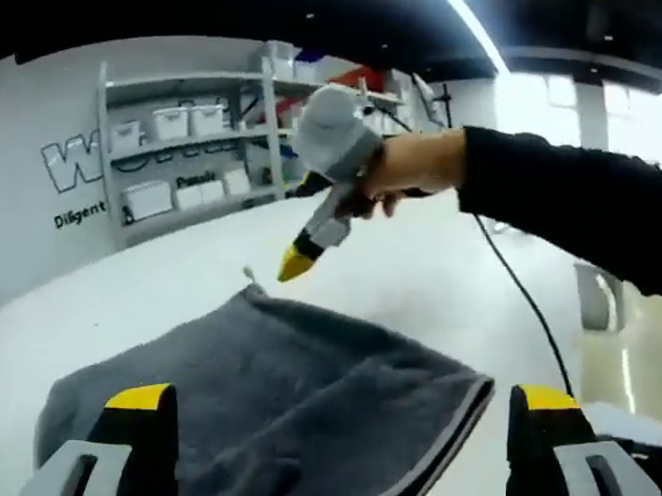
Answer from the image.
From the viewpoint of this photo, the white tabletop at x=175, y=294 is 0.44m away.
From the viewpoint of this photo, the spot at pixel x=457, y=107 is 4.98m away.
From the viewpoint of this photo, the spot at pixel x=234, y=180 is 2.57m away.
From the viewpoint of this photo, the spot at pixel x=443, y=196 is 1.10m away.
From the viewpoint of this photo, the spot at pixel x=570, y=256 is 0.42m away.
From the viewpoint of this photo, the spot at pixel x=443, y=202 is 0.99m away.
